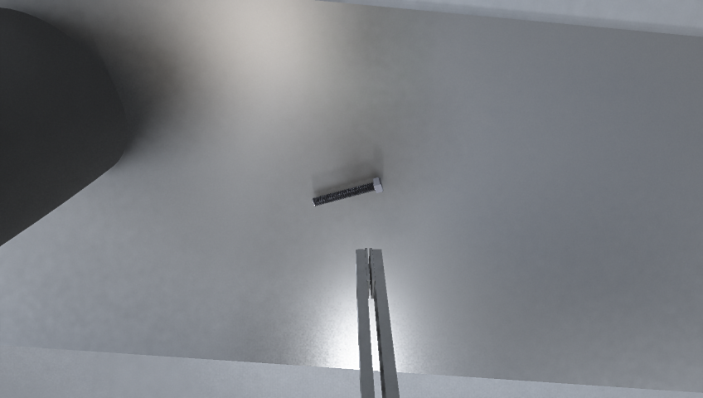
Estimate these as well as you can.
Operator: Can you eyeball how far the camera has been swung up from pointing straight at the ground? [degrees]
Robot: 31
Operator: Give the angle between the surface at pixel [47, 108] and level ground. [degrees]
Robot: 88
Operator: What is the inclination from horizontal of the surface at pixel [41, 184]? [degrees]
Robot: 88
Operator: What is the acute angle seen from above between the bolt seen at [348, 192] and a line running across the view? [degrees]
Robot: 17
